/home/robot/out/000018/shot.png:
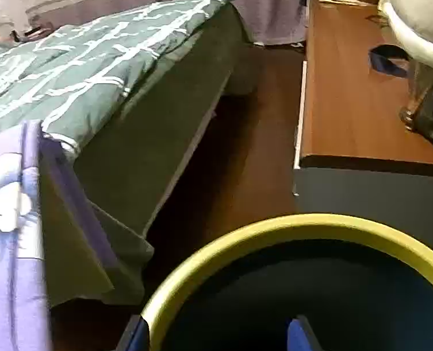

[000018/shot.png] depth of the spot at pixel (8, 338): 6.2 in.
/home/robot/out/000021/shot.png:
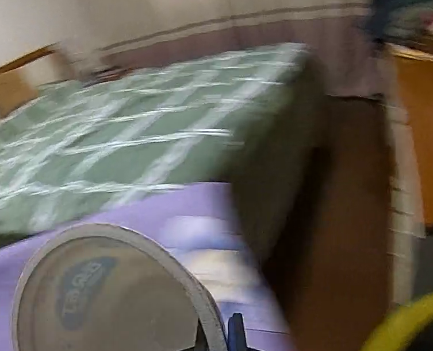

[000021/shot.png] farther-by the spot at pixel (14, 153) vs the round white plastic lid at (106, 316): 55.0 in.
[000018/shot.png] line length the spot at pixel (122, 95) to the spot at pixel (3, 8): 106.2 in.
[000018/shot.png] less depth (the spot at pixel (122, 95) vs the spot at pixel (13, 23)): The spot at pixel (122, 95).
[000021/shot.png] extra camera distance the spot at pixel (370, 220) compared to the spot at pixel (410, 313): 45.8 in.
